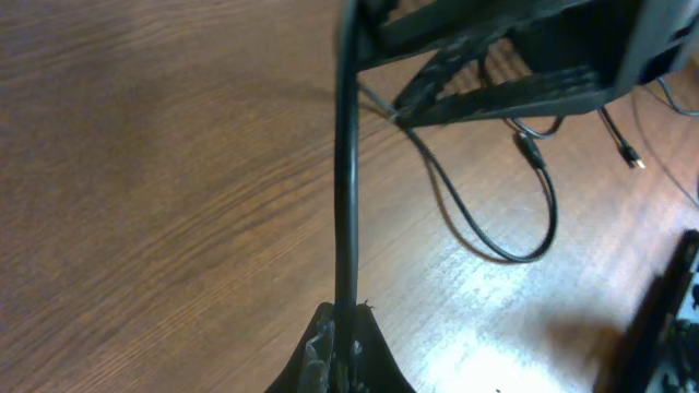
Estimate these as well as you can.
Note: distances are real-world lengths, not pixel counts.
how far point (473, 301) from point (500, 197)
Answer in a sentence.
Point (500, 197) lies at a distance from point (473, 301) of about 115 millimetres.

how far point (163, 336) from point (402, 179)
Answer in a sentence.
Point (402, 179) lies at a distance from point (163, 336) of about 219 millimetres.

how far point (512, 268) from point (121, 183)
Answer in a sentence.
Point (121, 183) lies at a distance from point (512, 268) of about 336 millimetres.

